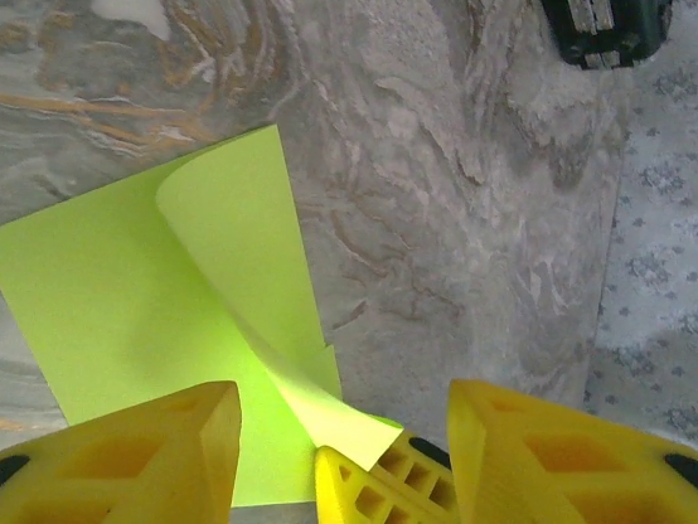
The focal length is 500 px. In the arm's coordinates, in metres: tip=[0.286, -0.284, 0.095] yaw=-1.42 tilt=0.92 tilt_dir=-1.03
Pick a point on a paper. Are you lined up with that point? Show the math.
Paper: at (125, 323)
Spot straight below the gripper: (132, 317)
Error right in the image ≈ -0.002 m
Error up in the image ≈ -0.002 m
Image right, in the arm's axes = (cos(yaw), sin(yaw)) = (cos(-1.42), sin(-1.42)) = (0.150, -0.989)
Image up, in the arm's axes = (-sin(yaw), cos(yaw)) = (0.989, 0.150)
Move = error right × image right + error up × image up = -0.002 × (0.150, -0.989) + (-0.002) × (0.989, 0.150) = (-0.002, 0.002) m
Goal = tip + move = (0.286, -0.284) + (-0.002, 0.002) = (0.284, -0.282) m
Length of the move = √((-0.002)² + 0.002²) = 0.003 m
Lined up (within 0.02 m)? 0.003 < 0.02, so yes
